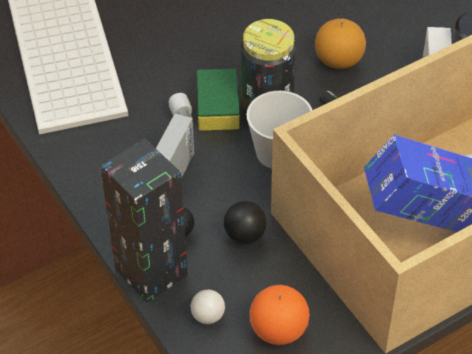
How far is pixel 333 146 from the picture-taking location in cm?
158.1

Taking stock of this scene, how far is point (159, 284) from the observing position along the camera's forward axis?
1.530m

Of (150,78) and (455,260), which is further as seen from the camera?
(150,78)

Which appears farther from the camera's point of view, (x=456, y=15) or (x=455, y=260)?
(x=456, y=15)

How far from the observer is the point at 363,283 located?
1.455m

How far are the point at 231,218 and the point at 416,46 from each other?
0.464 metres

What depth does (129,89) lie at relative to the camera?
1.779 m

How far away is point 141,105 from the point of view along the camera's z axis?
69.25 inches

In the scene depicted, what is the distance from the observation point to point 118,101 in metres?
1.741

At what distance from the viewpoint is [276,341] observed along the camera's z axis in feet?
4.807

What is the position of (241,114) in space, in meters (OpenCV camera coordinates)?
(0.008, -0.090, 1.746)

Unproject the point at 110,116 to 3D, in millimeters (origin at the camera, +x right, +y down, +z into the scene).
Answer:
(-180, -87, 1734)

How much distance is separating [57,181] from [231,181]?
241 mm

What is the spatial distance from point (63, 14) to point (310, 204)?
0.583 meters

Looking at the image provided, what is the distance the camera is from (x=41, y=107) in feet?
5.690

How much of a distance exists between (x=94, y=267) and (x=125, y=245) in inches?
48.48

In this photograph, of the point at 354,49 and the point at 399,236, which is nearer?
the point at 399,236

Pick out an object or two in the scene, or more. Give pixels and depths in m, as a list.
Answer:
- sponge (217, 99): 1.716 m
- charger (180, 105): 1.714 m
